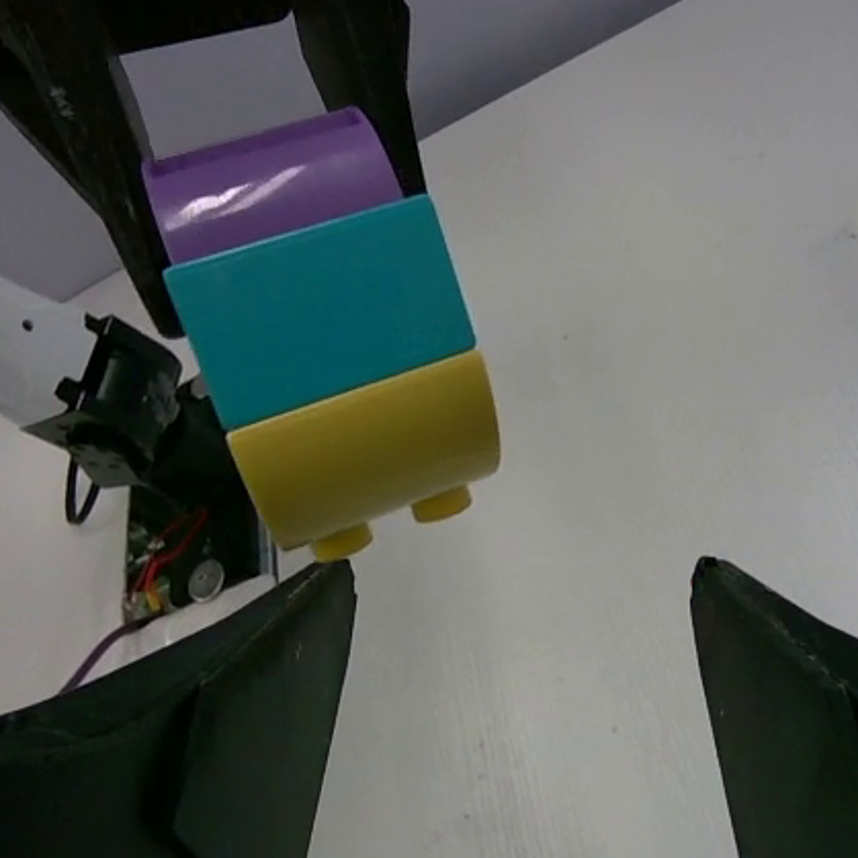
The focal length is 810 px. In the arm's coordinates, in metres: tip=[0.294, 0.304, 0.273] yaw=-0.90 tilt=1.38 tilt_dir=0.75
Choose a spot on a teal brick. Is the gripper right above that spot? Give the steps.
Teal brick: at (314, 312)
Going straight down, the gripper lands at: (519, 574)
Error right in the picture ~ 0.004 m
Error up in the picture ~ 0.005 m
Picture right, in the arm's axes = (cos(yaw), sin(yaw)) = (cos(-0.90), sin(-0.90)) = (0.622, -0.783)
Picture up, in the arm's axes = (-sin(yaw), cos(yaw)) = (0.783, 0.622)
Move = error right * picture right + error up * picture up = 0.004 * (0.622, -0.783) + 0.005 * (0.783, 0.622) = (0.006, 0.000) m
Goal = tip + move = (0.294, 0.304) + (0.006, 0.000) = (0.300, 0.304) m
Distance to move = sqrt(0.006**2 + 0.000**2) = 0.006 m
Lined up (within 0.02 m)? 0.006 < 0.02, so yes
